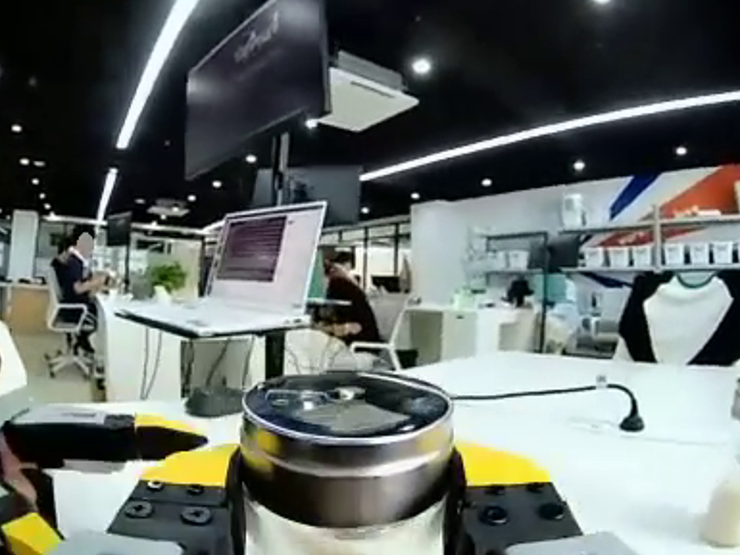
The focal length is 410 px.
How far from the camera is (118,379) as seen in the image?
1.727 meters

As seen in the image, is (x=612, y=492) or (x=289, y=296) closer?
(x=612, y=492)

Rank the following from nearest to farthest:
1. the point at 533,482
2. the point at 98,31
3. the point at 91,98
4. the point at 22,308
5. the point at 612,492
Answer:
the point at 533,482
the point at 612,492
the point at 98,31
the point at 91,98
the point at 22,308

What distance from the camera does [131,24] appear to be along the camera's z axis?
91.33 inches

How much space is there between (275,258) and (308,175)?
1.344 meters

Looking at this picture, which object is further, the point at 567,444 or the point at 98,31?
the point at 98,31

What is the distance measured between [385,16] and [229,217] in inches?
97.48

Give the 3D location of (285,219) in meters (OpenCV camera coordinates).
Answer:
(-0.185, -0.127, 0.873)

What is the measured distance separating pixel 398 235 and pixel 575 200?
8.444ft

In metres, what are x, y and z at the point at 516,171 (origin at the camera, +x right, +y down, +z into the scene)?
(2.094, -1.487, 5.394)

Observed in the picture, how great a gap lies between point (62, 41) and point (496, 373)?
3.911 meters

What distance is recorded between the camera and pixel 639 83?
2.952 m

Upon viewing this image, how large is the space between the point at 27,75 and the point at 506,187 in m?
6.241

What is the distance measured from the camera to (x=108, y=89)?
10.372 feet

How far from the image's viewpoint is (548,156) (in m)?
4.913

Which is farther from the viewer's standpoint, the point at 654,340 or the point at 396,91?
the point at 396,91

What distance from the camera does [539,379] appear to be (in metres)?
0.807

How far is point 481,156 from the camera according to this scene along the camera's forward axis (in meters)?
5.143

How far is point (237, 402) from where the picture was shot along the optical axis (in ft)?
1.745

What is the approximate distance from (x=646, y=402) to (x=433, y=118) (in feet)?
13.634

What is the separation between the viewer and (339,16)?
2.619m

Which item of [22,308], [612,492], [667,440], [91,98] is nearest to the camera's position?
[612,492]

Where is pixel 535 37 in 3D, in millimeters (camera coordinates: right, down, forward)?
(1364, -1914, 2662)
